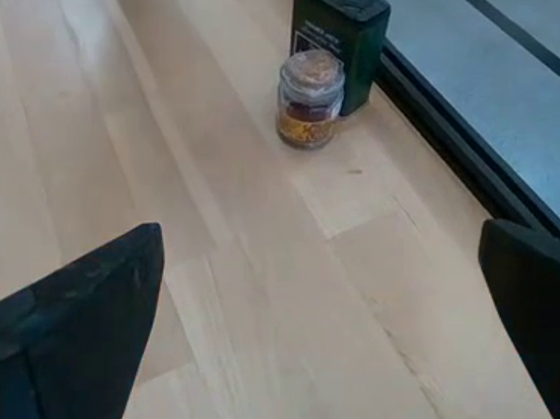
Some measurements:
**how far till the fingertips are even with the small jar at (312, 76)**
approx. 19.5 centimeters

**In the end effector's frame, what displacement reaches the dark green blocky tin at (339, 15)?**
3.1 centimeters right, then 3.7 centimeters up, then 20.9 centimeters forward

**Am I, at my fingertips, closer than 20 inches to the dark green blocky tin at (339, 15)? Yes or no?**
yes

